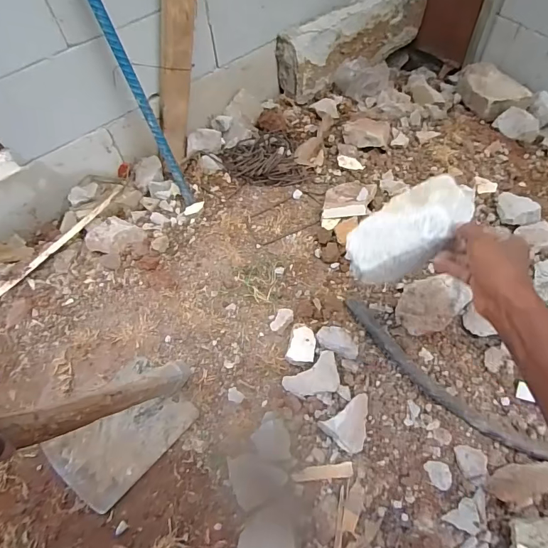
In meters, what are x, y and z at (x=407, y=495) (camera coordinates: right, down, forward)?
(0.231, 0.384, 0.698)

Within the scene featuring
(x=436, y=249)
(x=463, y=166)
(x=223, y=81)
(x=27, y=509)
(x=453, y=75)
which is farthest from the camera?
(x=453, y=75)

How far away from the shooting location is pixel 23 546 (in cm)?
70.7

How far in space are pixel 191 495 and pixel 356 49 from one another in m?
1.391

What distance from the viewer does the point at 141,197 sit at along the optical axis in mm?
1155

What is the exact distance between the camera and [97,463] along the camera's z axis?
29.83 inches

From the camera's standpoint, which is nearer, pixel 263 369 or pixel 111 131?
pixel 263 369

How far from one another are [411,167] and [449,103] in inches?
18.78

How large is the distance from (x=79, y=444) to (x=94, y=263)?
1.485 ft

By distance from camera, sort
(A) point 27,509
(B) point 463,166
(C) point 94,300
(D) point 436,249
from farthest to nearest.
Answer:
(B) point 463,166, (C) point 94,300, (A) point 27,509, (D) point 436,249

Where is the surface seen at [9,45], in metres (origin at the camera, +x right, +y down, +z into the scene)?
(-0.556, -0.480, 0.844)

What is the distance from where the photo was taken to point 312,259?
976 mm

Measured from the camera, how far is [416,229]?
1.825 feet

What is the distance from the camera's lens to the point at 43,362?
894mm

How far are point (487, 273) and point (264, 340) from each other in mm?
519

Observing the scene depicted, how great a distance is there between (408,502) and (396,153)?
0.883 meters

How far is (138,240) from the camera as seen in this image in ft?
3.435

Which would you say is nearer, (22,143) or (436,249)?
(436,249)

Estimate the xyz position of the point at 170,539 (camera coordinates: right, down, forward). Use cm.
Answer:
(-17.9, 46.0, 70.4)

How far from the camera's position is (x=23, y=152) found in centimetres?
99.3

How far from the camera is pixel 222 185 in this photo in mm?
1150

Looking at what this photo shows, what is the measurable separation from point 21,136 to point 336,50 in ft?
3.176

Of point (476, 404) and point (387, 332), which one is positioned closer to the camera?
point (476, 404)
